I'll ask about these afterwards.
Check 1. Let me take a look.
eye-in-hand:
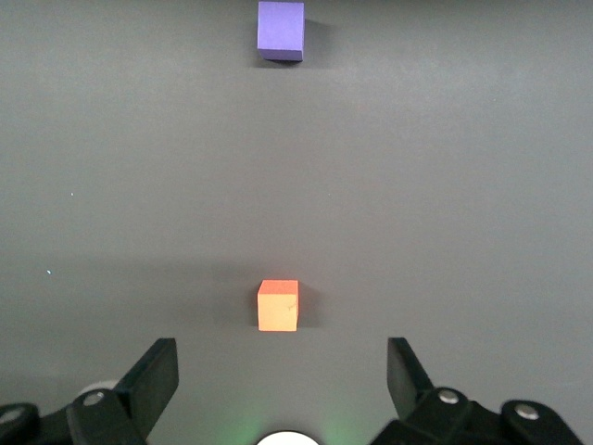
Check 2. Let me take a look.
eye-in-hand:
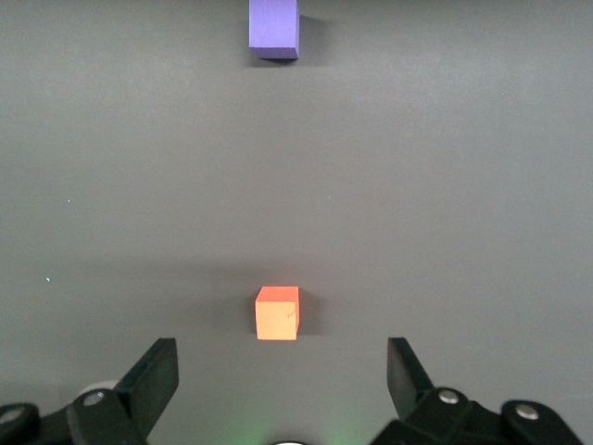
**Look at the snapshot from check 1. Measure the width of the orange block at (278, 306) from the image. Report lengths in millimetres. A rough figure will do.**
65 millimeters

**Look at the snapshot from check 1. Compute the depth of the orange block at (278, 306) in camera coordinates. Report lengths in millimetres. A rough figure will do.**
559 millimeters

